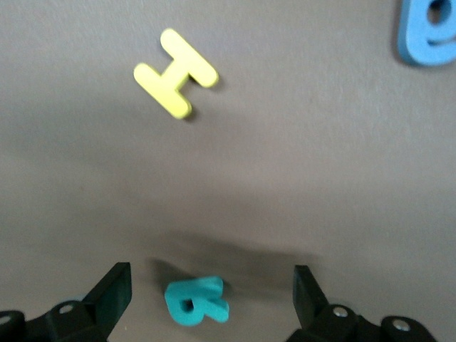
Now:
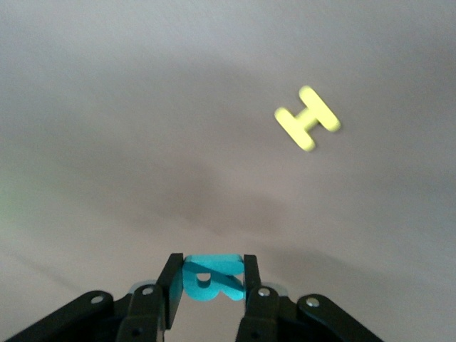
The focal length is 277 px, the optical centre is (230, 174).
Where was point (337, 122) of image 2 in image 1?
[215, 74]
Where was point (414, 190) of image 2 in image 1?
[328, 156]
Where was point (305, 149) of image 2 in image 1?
[181, 117]
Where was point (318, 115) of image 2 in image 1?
[188, 68]
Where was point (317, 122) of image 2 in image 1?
[189, 77]
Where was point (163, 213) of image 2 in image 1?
[14, 237]
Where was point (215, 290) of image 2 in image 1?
moved
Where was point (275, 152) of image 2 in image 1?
[146, 129]
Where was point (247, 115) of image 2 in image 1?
[101, 82]
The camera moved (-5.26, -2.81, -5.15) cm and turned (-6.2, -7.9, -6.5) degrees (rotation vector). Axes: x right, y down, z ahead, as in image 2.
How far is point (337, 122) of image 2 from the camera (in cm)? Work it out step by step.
In image 1: (215, 74)
Lens distortion: small
Without the rotation = (215, 74) rotated by (6.2, 7.9, 6.5) degrees = (267, 39)
Parallax in y = 39 − 122 = -83 px
Pixels from centre = 39 − 174 = -135 px
Depth = (focal length × move down − pixels from centre × move ahead) / parallax = (277 × (-2.81) − (-135) × (-5.15)) / (-83) = (-778.37 − 695.25) / (-83) = -1473.62 / (-83) = 17.8 cm
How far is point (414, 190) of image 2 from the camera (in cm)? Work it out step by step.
In image 1: (328, 156)
Lens distortion: small
Without the rotation = (328, 156) rotated by (6.2, 7.9, 6.5) degrees = (378, 138)
Parallax in y = 138 − 190 = -52 px
Pixels from centre = 138 − 174 = -36 px
Depth = (focal length × move down − pixels from centre × move ahead) / parallax = (277 × (-2.81) − (-36) × (-5.15)) / (-52) = (-778.37 − 185.4) / (-52) = -963.77 / (-52) = 18.5 cm
